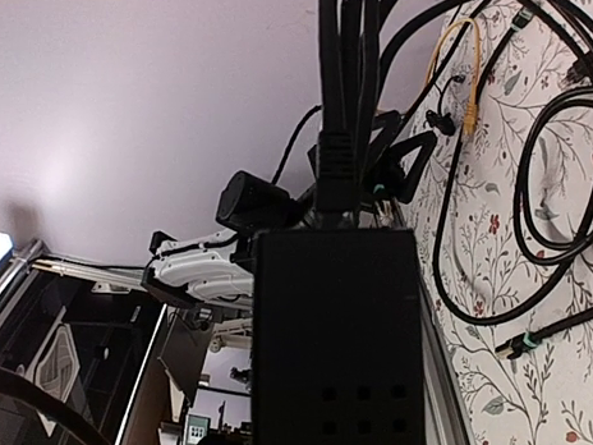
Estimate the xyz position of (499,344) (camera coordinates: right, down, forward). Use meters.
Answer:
(0.163, 0.098, 0.316)

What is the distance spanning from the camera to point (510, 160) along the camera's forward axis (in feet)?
1.152

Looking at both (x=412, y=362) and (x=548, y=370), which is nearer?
(x=412, y=362)

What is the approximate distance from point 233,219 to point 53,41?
547 millimetres

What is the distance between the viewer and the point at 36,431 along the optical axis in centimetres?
372.2

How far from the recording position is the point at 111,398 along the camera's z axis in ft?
15.134

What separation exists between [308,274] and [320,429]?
0.080 ft

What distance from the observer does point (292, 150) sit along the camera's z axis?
2.518 feet

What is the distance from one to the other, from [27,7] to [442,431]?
0.913 meters

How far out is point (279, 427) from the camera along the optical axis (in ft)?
0.200

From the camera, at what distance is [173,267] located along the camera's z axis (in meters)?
0.625

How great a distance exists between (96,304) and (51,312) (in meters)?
3.351

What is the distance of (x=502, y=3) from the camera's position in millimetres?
396

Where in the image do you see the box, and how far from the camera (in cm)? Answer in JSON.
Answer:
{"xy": [334, 375], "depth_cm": 6.3}

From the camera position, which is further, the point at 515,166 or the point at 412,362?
the point at 515,166

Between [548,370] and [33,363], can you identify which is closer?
[548,370]

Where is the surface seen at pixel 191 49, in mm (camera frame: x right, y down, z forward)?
(-179, -289, 679)

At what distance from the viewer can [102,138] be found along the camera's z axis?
77.3 cm
